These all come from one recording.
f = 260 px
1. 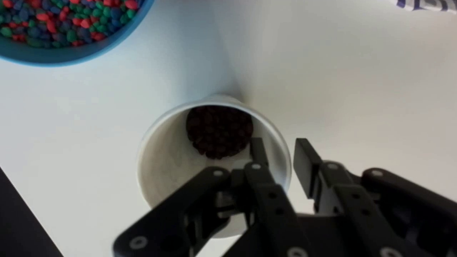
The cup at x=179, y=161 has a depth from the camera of 21 cm.
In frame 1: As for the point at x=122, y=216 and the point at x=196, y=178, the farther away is the point at x=122, y=216.
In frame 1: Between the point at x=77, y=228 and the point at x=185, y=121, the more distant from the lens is the point at x=77, y=228.
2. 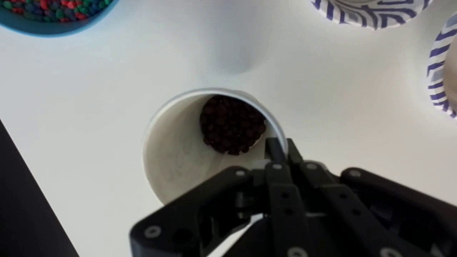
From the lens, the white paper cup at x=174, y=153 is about 19 cm away.
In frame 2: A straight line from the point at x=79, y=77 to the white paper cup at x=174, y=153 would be 19 cm long.
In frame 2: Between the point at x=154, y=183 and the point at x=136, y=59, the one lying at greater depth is the point at x=136, y=59.
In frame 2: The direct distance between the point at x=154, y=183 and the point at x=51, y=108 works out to 23 cm.
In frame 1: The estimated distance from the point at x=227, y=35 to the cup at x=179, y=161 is 12 cm.
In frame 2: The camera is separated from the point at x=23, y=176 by 35 cm.
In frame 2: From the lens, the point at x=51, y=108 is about 31 cm away.
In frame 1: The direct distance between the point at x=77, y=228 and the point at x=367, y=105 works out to 33 cm.
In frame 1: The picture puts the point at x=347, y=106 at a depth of 25 cm.
